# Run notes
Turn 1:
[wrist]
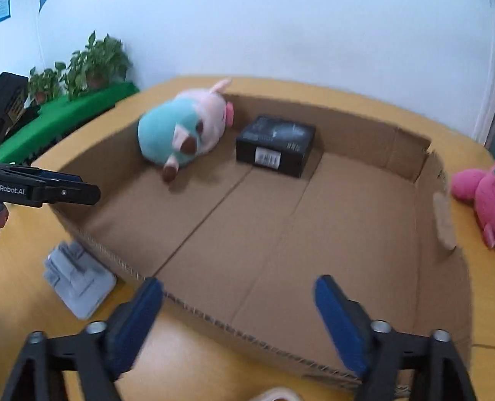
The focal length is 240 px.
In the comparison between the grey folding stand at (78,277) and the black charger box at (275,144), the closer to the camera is the grey folding stand.
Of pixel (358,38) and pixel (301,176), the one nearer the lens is pixel (301,176).
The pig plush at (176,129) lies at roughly 314 mm from the camera.
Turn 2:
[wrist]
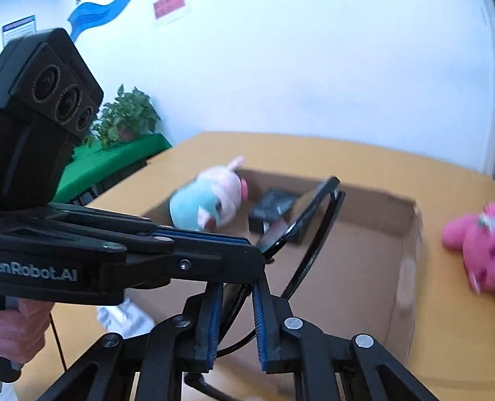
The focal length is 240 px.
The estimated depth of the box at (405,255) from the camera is 325 mm.
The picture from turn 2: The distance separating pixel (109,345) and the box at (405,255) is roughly 416 mm.
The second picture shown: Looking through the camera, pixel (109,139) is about 1220 mm away.
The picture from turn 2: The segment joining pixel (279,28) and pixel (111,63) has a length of 1228 mm.
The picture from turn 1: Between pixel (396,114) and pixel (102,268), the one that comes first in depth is pixel (102,268).
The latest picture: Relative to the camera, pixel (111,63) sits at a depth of 1237 mm.
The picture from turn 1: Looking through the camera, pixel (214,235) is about 264 mm away.
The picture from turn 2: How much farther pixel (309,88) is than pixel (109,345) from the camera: 741 mm.
